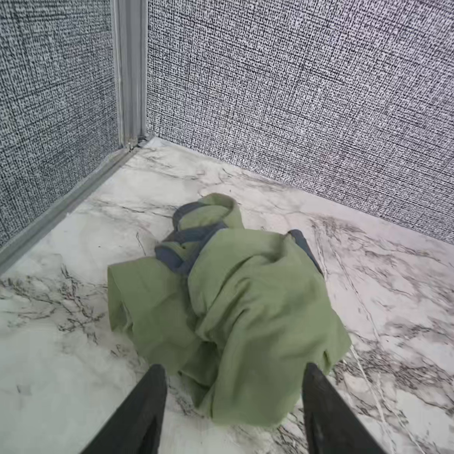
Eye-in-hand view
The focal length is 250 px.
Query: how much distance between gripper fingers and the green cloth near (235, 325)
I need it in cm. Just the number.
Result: 10.3
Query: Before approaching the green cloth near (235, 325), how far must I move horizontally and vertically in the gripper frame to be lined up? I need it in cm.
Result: 0.5 to the right and 6.0 down
